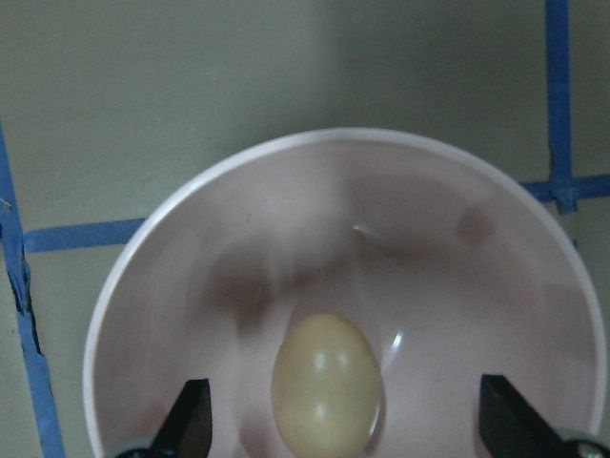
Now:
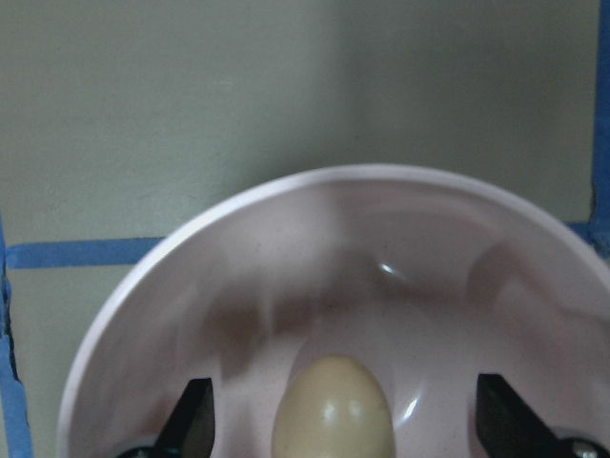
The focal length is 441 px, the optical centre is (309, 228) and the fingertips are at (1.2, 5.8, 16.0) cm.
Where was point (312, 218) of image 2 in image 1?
[296, 187]
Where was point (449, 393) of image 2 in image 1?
[430, 343]
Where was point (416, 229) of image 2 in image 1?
[391, 192]
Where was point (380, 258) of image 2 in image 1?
[361, 221]
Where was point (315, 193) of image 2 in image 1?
[300, 156]
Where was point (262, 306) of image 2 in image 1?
[256, 274]
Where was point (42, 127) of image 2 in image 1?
[49, 123]
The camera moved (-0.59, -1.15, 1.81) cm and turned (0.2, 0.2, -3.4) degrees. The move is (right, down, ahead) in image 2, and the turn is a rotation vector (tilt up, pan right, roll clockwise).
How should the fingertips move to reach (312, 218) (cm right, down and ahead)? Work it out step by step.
Same point in image 1: (296, 187)
Lens distortion: small
With the camera's turn undone = (296, 187) rotated by (-0.2, -0.2, 3.4) degrees = (297, 188)
Parallax in y = 188 − 218 = -30 px
Pixels from centre = 188 − 228 = -40 px
Depth = (focal length × move down − pixels from centre × move ahead) ÷ parallax = (441 × (-1.15) − (-40) × 1.81) ÷ (-30) = (-507.15 − (-72.4)) ÷ (-30) = -434.75 ÷ (-30) = 14.5 cm
Right of the camera = (x − centre x) × depth ÷ focal length = (312 − 309) × 14.5 ÷ 441 = 0.1 cm
Down from the camera = (y − centre y) × depth ÷ focal length = (218 − 228) × 14.5 ÷ 441 = -0.3 cm
Offset = (right, down, depth) − fingertips = (0.1, -0.3, 14.5) − (1.2, 5.8, 16.0) = (-1.1, -6.1, -1.5) cm
Would closing now pinch that exact spot? no
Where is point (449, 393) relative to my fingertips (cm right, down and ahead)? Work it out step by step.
Same point in image 1: (430, 343)
Lens distortion: small
With the camera's turn undone = (430, 343) rotated by (-0.2, -0.2, 3.4) degrees = (421, 351)
Parallax in y = 351 − 393 = -42 px
Pixels from centre = 351 − 228 = 123 px
Depth = (focal length × move down − pixels from centre × move ahead) ÷ parallax = (441 × (-1.15) − 123 × 1.81) ÷ (-42) = (-507.15 − 222.63) ÷ (-42) = -729.78 ÷ (-42) = 17.4 cm
Right of the camera = (x − centre x) × depth ÷ focal length = (449 − 309) × 17.4 ÷ 441 = 5.5 cm
Down from the camera = (y − centre y) × depth ÷ focal length = (393 − 228) × 17.4 ÷ 441 = 6.5 cm
Offset = (right, down, depth) − fingertips = (5.5, 6.5, 17.4) − (1.2, 5.8, 16.0) = (4.3, 0.7, 1.4) cm
Would closing now pinch that exact spot? maybe
